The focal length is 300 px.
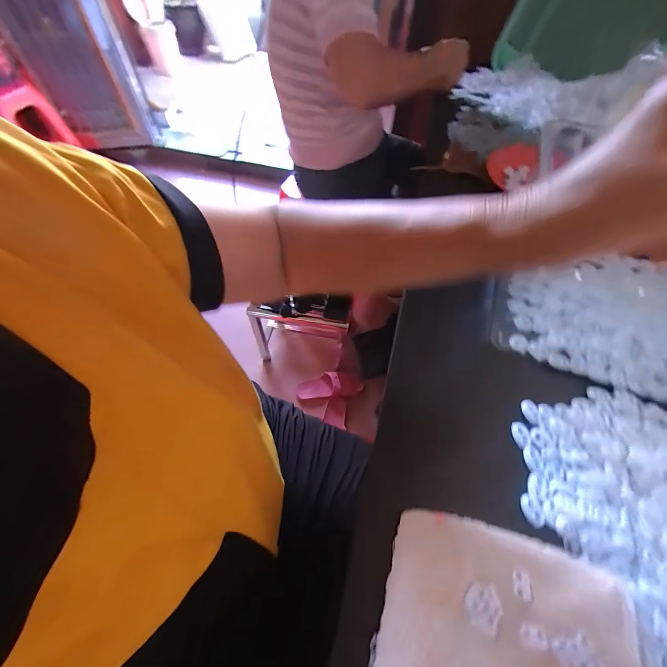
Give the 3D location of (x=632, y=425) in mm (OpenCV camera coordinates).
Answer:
(299, 92, 302)

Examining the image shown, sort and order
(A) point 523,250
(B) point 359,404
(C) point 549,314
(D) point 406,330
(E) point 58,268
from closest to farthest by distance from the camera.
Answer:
(E) point 58,268 < (A) point 523,250 < (C) point 549,314 < (D) point 406,330 < (B) point 359,404

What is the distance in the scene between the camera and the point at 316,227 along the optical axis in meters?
0.265

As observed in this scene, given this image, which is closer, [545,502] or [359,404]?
[545,502]

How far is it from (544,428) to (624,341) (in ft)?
0.558

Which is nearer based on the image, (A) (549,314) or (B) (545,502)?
(B) (545,502)

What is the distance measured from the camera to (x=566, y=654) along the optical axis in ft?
0.677

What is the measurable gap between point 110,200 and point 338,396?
0.956m

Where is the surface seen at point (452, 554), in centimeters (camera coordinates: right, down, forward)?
(9.3, 17.2, 23.5)

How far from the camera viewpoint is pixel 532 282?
15.80 inches

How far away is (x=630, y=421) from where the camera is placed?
30.5cm

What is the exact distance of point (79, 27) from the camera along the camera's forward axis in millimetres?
1218

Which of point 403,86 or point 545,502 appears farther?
point 403,86

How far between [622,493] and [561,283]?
0.807ft

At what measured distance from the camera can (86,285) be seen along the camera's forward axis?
0.163 metres

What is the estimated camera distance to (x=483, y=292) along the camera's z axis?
43.2 centimetres

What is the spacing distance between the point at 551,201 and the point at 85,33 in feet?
6.389

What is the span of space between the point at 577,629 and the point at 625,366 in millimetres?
271

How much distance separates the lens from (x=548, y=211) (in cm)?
15.9

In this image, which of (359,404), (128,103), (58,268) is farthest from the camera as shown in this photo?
(128,103)

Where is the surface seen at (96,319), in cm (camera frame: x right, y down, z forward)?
(-13.1, -0.8, 16.7)

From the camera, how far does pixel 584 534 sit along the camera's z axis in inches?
9.83

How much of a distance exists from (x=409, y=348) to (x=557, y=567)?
33.6cm
